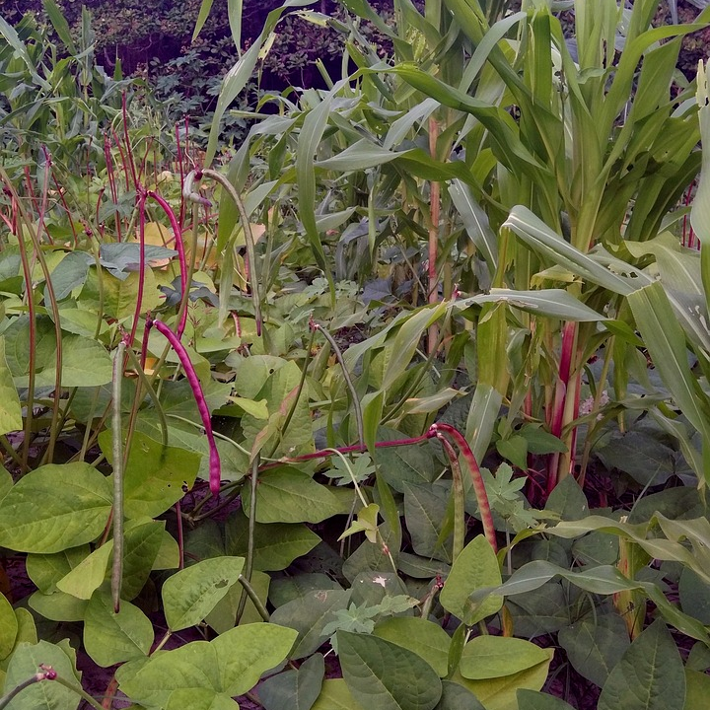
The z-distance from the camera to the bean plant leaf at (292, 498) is 105 cm.
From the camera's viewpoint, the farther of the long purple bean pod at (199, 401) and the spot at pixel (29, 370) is the spot at pixel (29, 370).
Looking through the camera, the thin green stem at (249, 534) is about 100 cm away.
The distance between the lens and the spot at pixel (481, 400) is 102 cm.
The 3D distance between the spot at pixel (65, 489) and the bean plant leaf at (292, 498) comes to 24 cm.
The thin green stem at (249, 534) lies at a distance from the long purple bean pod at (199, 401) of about 20 cm.
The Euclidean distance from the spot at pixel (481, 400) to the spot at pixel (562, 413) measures 21 cm.
